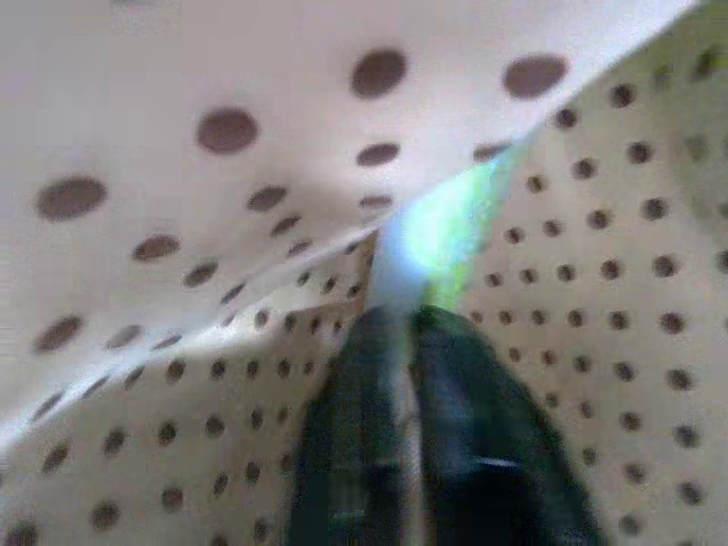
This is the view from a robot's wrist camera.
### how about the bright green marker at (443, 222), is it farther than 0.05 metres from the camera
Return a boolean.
True

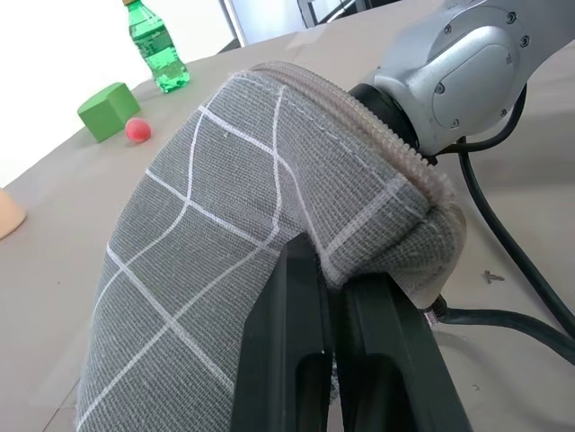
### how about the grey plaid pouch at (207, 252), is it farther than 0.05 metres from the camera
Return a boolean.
True

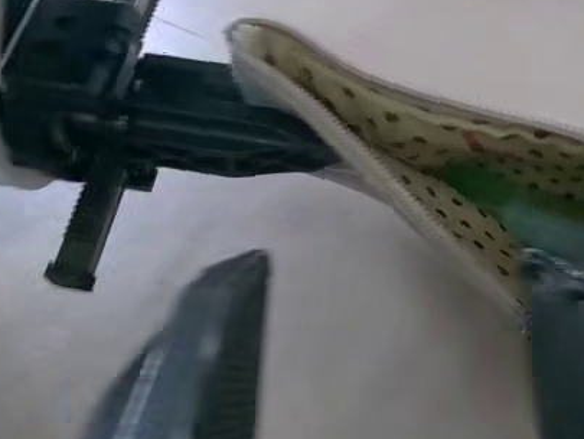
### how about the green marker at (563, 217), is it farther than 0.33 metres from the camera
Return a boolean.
False

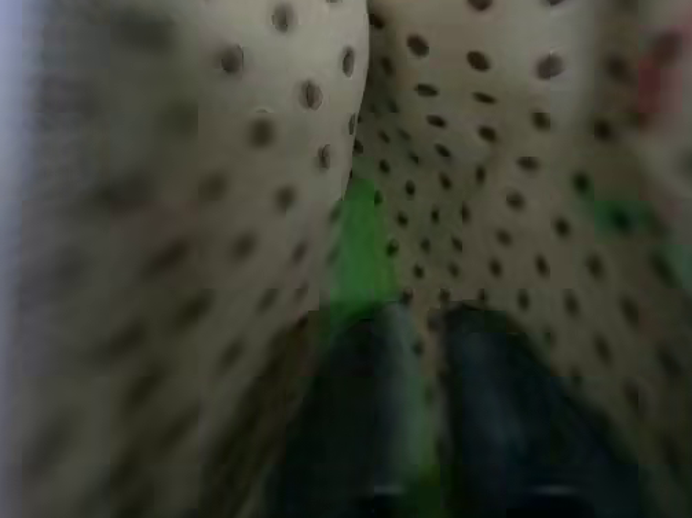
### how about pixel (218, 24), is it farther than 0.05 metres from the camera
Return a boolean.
True

